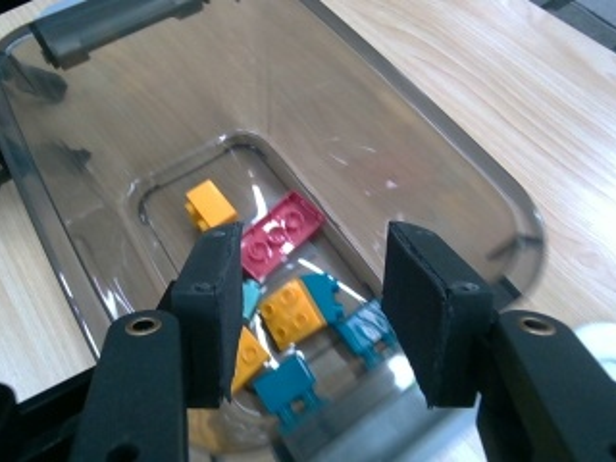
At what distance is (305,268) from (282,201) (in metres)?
0.048

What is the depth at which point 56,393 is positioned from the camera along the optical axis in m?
0.059

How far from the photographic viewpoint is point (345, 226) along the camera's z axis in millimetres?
298

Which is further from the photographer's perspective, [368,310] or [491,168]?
[368,310]

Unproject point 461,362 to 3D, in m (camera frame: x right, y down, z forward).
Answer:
(0.026, 0.023, 0.074)

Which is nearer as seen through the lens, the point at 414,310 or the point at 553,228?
the point at 414,310

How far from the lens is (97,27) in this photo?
219 millimetres

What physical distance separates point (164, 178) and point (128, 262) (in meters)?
0.071

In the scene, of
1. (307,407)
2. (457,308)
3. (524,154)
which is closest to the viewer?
(457,308)

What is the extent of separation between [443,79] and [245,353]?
0.927ft

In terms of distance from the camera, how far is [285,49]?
24.3 centimetres

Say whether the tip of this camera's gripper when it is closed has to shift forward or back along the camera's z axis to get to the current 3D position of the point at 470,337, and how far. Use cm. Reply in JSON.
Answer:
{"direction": "back", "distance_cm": 4.0}

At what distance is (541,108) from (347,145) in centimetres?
20.7

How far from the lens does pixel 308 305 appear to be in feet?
0.819

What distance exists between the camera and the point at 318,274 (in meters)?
0.265

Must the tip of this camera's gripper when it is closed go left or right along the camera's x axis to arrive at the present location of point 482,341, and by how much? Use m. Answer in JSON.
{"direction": "right", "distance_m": 0.028}

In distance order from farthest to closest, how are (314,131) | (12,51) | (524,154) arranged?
(524,154), (314,131), (12,51)

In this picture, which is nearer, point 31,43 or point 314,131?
point 31,43

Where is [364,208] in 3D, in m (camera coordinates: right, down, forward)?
(0.037, -0.015, 0.281)

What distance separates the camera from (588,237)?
11.99 inches

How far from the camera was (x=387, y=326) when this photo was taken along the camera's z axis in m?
0.253

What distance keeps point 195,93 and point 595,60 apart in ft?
1.143

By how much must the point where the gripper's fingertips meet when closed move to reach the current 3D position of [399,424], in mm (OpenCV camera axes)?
(27, 54, 21)

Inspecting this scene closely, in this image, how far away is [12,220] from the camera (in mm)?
291

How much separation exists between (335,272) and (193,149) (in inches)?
5.83

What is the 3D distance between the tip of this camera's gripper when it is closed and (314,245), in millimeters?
178

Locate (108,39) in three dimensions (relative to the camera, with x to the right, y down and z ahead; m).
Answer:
(-0.112, -0.108, 0.226)
